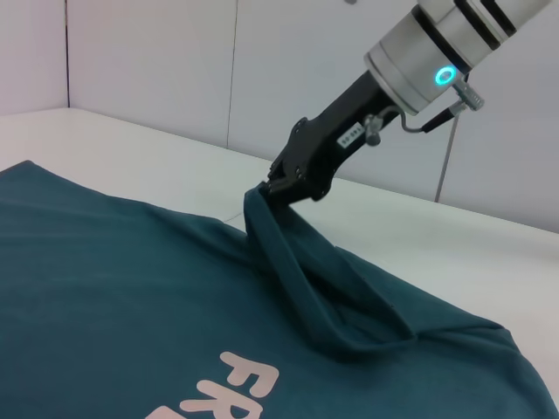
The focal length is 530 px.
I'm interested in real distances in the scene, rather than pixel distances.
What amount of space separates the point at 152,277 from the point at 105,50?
0.70m

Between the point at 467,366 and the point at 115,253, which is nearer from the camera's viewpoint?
the point at 467,366

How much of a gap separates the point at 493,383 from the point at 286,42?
632mm

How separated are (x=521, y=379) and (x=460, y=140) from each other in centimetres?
45.1

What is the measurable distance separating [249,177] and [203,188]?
10.2 cm

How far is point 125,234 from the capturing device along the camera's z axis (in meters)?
0.57

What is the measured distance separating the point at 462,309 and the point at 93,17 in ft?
2.88

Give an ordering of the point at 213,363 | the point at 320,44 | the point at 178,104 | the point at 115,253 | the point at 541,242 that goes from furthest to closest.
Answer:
the point at 178,104, the point at 320,44, the point at 541,242, the point at 115,253, the point at 213,363

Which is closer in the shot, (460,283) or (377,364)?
(377,364)

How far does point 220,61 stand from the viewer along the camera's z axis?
0.93m

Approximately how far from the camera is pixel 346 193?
810mm

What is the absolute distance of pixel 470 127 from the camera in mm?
771

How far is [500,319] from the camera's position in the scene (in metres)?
0.51

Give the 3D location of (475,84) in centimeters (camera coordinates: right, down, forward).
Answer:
(28.2, -18.0, 75.0)

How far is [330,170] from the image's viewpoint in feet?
1.58

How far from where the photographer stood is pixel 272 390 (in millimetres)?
371

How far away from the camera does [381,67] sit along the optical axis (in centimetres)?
43.5

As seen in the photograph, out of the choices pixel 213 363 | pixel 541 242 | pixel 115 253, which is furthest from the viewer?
pixel 541 242

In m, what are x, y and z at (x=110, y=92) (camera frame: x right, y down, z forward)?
(-0.326, -0.241, 1.074)

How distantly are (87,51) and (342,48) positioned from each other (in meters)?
0.54

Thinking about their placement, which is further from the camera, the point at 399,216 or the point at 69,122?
the point at 69,122

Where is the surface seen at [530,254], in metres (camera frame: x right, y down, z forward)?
(0.318, 0.051, 0.666)

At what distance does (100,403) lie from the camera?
0.34 meters
